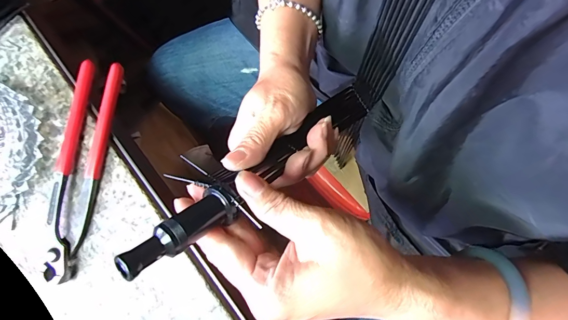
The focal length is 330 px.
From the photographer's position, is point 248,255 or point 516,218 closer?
point 248,255

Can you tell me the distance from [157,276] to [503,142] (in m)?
0.278

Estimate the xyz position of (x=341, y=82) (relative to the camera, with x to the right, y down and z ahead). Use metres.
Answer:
(0.065, -0.087, 0.372)

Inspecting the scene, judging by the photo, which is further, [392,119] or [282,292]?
[392,119]

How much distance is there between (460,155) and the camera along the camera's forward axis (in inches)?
8.71

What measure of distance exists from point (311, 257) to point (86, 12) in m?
0.904

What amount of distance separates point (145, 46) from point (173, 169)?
0.379m

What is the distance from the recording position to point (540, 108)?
0.552ft

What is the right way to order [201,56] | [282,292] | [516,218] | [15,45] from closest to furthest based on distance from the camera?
[282,292]
[516,218]
[15,45]
[201,56]

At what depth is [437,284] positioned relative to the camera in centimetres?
18.1

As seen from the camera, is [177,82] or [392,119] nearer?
[392,119]

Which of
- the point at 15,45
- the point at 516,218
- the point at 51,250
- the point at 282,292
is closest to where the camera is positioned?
the point at 282,292

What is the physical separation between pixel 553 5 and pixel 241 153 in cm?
16.5

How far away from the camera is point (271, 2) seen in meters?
0.279

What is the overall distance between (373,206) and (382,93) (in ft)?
0.472

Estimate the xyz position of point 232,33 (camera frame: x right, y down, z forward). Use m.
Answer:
(-0.071, -0.173, 0.451)

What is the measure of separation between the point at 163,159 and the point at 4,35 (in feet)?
2.237

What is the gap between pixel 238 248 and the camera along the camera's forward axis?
0.179 m

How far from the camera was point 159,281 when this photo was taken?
0.286 m

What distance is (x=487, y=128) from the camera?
19.4 centimetres

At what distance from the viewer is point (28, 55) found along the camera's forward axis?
325mm

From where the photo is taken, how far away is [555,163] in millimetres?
168

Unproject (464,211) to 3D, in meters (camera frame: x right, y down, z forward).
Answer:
(0.141, 0.040, 0.258)
